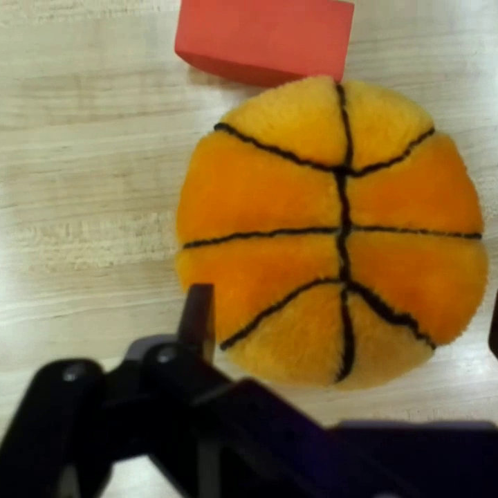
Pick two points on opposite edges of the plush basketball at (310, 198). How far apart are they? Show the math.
Physical size ≈ 12.6 cm
Opposite edges: (258, 94), (399, 376)
Apparent size = √((399 − 258)² + (376 − 94)²) = 315 px
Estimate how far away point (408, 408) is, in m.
0.307
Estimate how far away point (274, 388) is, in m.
0.300
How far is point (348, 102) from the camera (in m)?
0.189
